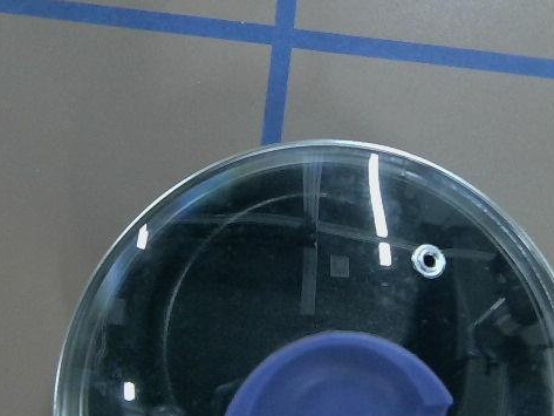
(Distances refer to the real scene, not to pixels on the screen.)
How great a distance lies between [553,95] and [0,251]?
0.949 feet

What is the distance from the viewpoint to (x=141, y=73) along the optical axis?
275 mm

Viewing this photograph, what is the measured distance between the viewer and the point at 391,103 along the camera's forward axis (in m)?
0.274

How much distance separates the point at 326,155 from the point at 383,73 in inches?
2.85

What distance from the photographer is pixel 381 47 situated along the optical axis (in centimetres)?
27.4

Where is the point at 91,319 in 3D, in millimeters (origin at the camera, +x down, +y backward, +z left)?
(46, -229, 76)

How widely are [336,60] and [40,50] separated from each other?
0.149 meters

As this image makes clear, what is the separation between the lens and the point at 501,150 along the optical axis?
10.74 inches

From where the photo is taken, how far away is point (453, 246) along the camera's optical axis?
0.240 m

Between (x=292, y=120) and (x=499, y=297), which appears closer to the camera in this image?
(x=499, y=297)

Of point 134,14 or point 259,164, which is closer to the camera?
point 259,164

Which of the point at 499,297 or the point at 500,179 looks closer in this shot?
the point at 499,297

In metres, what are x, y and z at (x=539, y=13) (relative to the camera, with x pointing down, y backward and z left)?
(-0.101, -0.274, -0.137)

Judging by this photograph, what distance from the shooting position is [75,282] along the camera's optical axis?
0.896 ft

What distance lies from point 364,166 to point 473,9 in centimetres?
11.5

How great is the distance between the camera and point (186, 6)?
27.6 centimetres

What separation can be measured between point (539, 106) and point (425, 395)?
0.188 metres

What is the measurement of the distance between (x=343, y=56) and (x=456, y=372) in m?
0.161

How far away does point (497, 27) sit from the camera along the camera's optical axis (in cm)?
27.4

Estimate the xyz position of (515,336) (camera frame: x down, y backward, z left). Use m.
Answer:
(0.057, -0.235, -0.105)

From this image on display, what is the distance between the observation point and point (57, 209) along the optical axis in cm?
27.4
